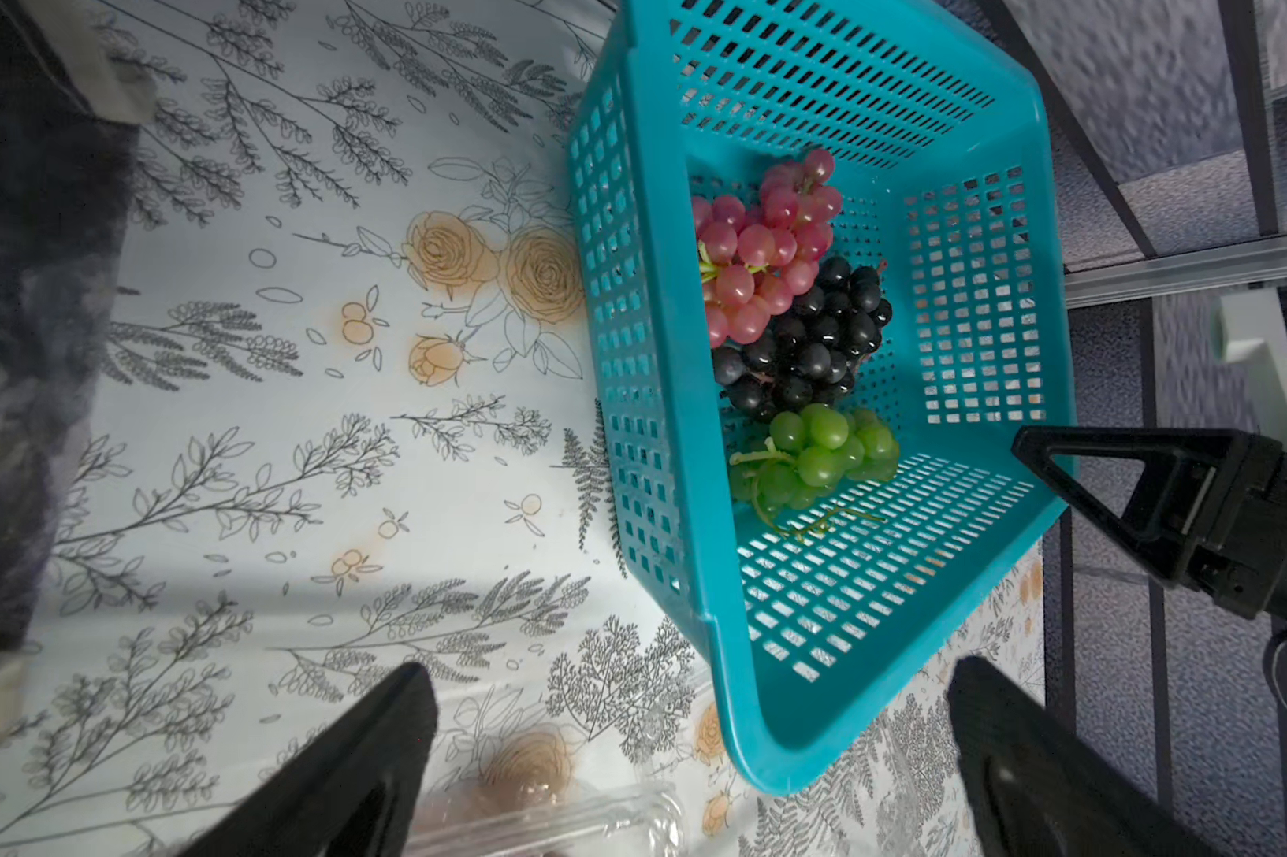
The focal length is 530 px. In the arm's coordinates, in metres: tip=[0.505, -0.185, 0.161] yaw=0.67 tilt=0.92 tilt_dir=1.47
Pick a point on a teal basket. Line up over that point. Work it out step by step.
Teal basket: pixel (774, 47)
Where the gripper would land: (437, 571)
Offset right in the image ≈ 0.099 m
Offset up in the image ≈ 0.199 m
Image right, in the arm's axes = (cos(yaw), sin(yaw)) = (cos(0.67), sin(0.67)) = (0.784, 0.621)
Image up, in the arm's axes = (-sin(yaw), cos(yaw)) = (-0.621, 0.784)
Move = offset right * image right + offset up * image up = 0.099 * (0.784, 0.621) + 0.199 * (-0.621, 0.784) = (-0.046, 0.217) m
New position = tip + move = (0.505, -0.185) + (-0.046, 0.217) = (0.459, 0.032) m
Length of the move = sqrt((-0.046)^2 + 0.217^2) = 0.222 m
Lined up before moving (within 0.02 m)? 0.222 >= 0.02, so no
